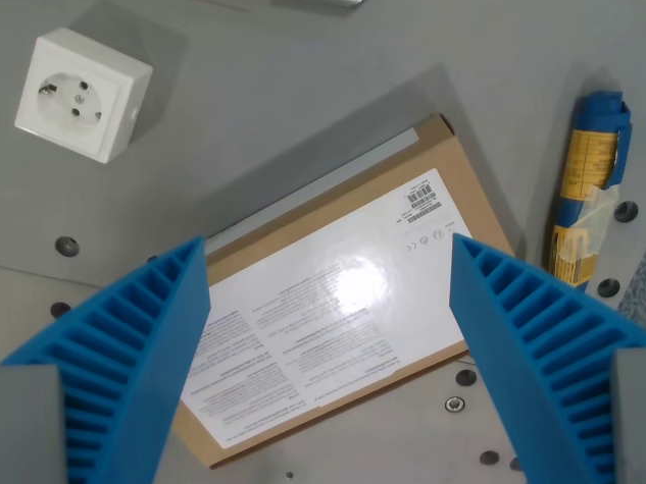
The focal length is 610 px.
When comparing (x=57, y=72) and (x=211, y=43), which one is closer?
(x=57, y=72)

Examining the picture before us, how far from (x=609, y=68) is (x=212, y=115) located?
278 millimetres

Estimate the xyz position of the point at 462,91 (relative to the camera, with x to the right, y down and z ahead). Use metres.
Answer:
(0.098, -0.106, 0.436)

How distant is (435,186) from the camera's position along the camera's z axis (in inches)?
15.78

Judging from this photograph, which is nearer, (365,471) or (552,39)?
(552,39)

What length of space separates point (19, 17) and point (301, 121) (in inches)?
7.82

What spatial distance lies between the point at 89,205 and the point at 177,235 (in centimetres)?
6.8

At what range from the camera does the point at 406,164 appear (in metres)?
0.40

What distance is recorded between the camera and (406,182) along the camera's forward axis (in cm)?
40.1

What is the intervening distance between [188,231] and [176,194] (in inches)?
1.26

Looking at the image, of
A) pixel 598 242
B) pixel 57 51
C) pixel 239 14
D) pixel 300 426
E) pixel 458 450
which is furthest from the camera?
pixel 458 450

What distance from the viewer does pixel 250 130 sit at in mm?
448

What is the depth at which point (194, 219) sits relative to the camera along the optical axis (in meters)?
0.48

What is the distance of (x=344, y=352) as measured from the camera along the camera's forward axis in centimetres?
45.4

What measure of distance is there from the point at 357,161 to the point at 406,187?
0.191ft

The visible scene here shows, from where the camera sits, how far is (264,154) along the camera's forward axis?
0.46m

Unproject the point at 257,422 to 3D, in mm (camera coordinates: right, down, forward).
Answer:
(-51, 141, 481)

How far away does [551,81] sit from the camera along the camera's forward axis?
1.420 ft

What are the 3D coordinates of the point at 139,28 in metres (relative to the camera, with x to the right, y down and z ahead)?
(-0.123, -0.144, 0.419)

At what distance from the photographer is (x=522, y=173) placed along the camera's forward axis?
18.17 inches

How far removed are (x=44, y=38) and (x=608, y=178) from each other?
379 mm

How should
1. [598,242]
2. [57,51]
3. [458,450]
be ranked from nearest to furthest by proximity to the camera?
[57,51]
[598,242]
[458,450]

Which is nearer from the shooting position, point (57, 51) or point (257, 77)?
point (57, 51)
